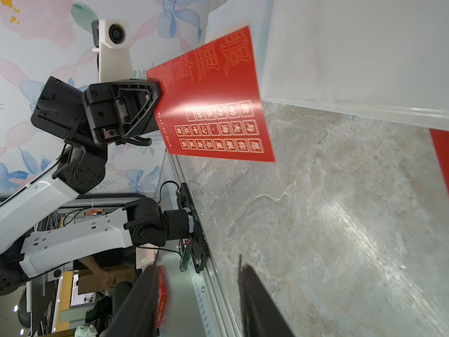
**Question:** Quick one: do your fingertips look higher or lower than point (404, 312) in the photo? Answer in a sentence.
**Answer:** In the photo, the fingertips appear higher than point (404, 312).

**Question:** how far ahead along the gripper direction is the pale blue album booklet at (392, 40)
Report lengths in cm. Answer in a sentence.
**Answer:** The fingertips would come level with the pale blue album booklet at (392, 40) after a forward move of 14.3 centimetres.

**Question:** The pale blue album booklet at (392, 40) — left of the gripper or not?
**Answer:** no

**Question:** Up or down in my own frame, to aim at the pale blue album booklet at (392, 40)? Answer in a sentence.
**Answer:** In the wrist camera image, pointing straight at the pale blue album booklet at (392, 40) requires the gripper to move up.

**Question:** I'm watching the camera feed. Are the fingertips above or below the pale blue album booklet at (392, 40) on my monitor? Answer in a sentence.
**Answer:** In the picture, the fingertips are below the pale blue album booklet at (392, 40).

